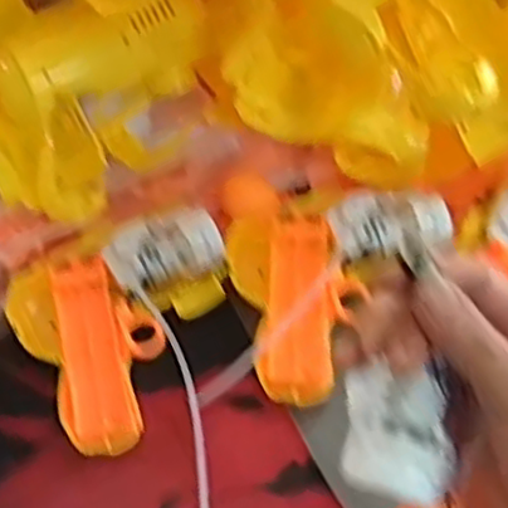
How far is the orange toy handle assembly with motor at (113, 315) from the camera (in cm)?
49.4
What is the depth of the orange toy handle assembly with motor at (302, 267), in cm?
49.5
